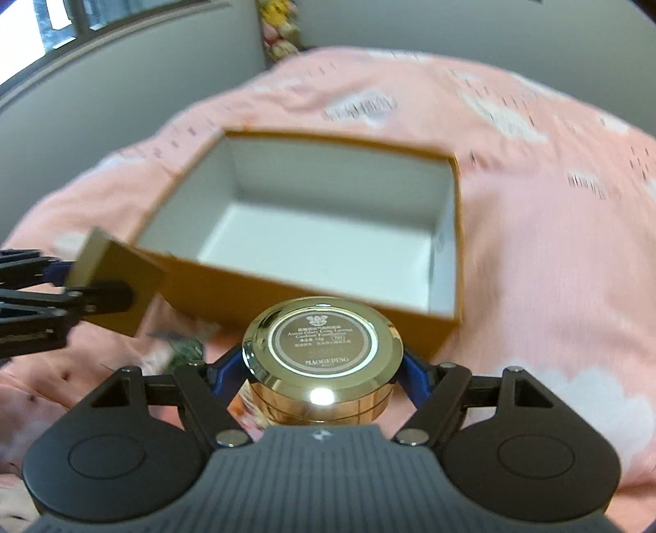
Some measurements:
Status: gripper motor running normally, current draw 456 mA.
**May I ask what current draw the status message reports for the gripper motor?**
The gripper motor's reported current draw is 456 mA.

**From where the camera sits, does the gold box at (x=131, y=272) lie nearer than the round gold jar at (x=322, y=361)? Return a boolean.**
False

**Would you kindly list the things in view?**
Gripper, gold container, open box, patterned pink bedding, window

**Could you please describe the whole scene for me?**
A dark gripper is in the foreground with a shiny, round gold container between its jaws. Behind it, an open box with a white interior and gold-brown outer sides rests on pink patterned bedding. Plain grey walls and part of a window are visible in the background.

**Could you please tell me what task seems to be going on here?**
The gripper seems to be handling a small round container near an open box.

